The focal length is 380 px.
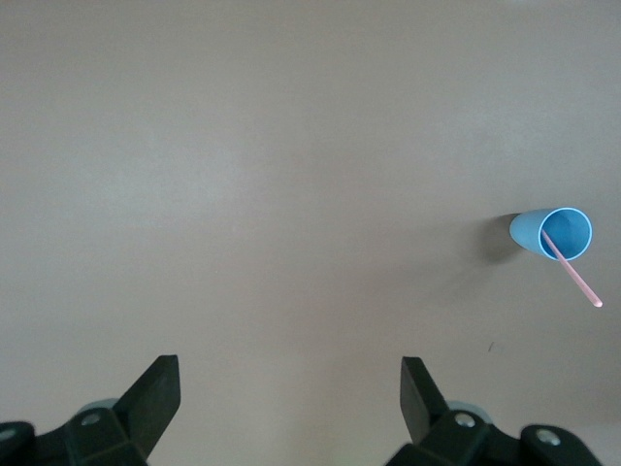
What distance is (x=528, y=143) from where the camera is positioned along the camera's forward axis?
2.031ft

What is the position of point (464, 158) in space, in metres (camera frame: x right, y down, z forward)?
(0.250, -0.130, 0.621)

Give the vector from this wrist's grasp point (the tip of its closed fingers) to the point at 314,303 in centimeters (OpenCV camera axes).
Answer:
(1.3, 5.1, 48.0)

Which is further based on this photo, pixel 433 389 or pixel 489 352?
pixel 489 352

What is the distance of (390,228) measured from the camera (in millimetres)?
632

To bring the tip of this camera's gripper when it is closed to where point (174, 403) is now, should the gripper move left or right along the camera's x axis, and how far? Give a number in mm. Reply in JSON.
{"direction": "left", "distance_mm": 44}

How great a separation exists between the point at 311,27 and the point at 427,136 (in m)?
0.255

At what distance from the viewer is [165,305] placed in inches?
25.34

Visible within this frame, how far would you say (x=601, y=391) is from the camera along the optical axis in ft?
2.182

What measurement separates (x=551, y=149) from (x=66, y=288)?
2.798 ft

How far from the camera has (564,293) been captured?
646 millimetres

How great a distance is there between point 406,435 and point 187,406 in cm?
39.4

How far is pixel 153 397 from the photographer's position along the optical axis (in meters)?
0.129

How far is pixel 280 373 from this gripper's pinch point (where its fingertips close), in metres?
0.526

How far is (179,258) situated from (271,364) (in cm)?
24.1

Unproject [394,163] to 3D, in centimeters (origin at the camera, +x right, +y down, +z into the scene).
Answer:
(13.4, -12.1, 62.1)

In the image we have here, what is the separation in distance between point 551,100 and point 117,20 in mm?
714

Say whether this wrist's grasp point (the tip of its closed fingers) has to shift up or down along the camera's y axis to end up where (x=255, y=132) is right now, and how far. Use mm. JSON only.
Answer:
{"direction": "up", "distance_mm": 233}

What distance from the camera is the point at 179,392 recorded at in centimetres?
15.7

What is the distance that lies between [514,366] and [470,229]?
0.850ft

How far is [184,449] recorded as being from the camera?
0.672 m

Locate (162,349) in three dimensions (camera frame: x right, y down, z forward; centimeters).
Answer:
(-26.3, 19.6, 65.2)

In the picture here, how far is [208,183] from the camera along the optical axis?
622mm

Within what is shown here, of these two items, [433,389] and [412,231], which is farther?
[412,231]
